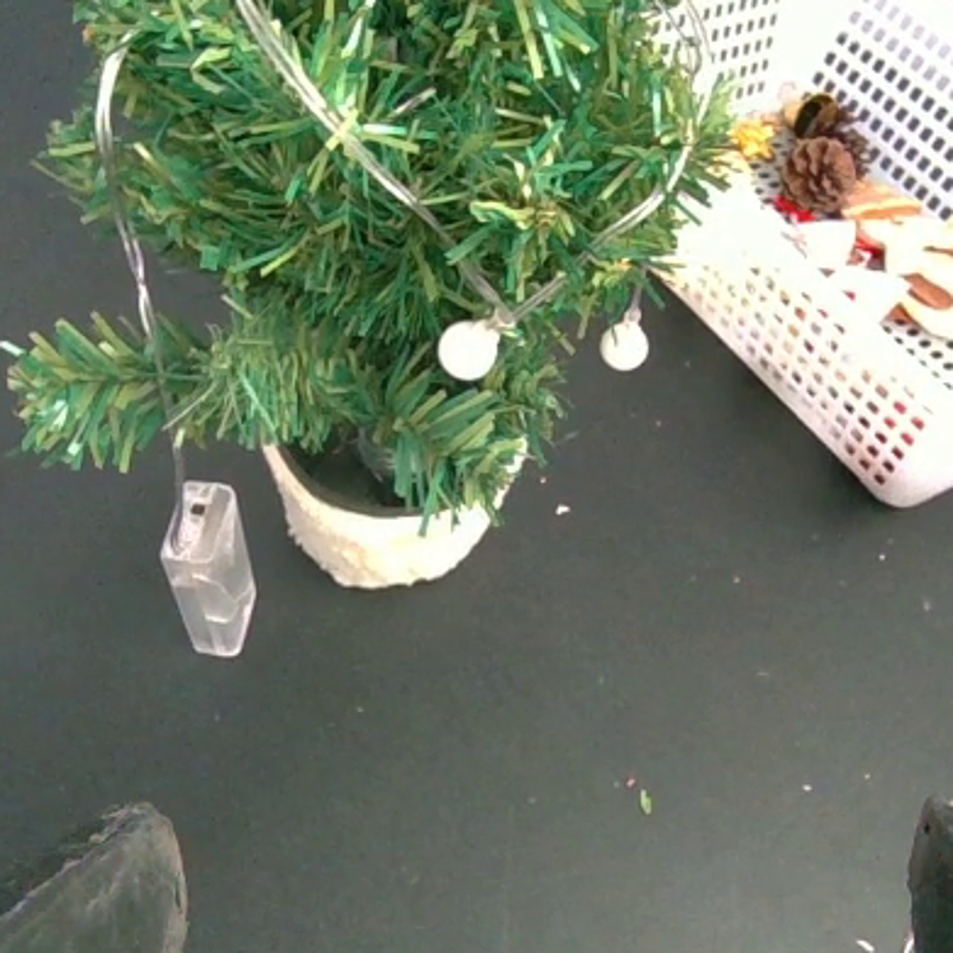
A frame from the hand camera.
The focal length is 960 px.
- Along the approach direction, how far is the tree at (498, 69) past the fingertips? [cm]
- About 16.3cm
- In which lateral direction, left or right, does the tree sit relative to the gripper?
- Left
- The tree: how far above or below the gripper axis, as the wrist camera sees it? [cm]
- Up 7.2cm
